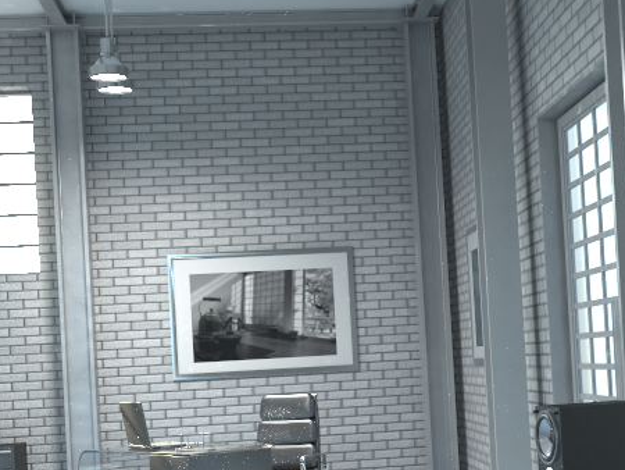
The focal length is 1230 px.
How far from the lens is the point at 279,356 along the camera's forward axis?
32.8 ft

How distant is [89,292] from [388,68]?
119 inches

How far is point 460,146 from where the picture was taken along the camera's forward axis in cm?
949

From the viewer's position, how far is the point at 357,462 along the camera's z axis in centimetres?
994

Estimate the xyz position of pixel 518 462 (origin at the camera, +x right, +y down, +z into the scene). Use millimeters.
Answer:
(1175, 1294, 6895)

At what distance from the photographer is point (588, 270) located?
6356 mm

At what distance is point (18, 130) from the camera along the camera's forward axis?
10309 millimetres

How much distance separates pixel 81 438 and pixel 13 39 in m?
3.21

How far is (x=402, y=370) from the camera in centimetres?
1004

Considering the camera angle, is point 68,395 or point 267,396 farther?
point 68,395

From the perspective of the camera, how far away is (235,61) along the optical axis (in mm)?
10239

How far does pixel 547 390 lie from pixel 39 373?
15.2 ft

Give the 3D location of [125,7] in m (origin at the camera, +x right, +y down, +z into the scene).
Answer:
(-1.43, -1.74, 9.85)

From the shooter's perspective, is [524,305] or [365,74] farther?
[365,74]

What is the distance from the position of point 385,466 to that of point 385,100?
9.86 feet

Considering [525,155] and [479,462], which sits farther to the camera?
[479,462]

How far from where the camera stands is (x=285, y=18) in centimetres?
1008

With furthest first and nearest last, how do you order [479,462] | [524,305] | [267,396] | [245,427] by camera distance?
[245,427]
[479,462]
[267,396]
[524,305]

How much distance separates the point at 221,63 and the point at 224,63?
22 millimetres

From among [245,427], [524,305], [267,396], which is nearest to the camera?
[524,305]

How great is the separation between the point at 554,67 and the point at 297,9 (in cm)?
394

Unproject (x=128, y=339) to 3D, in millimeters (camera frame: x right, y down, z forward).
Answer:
(-1463, 843, 9967)

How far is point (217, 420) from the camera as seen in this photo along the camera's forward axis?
32.6ft
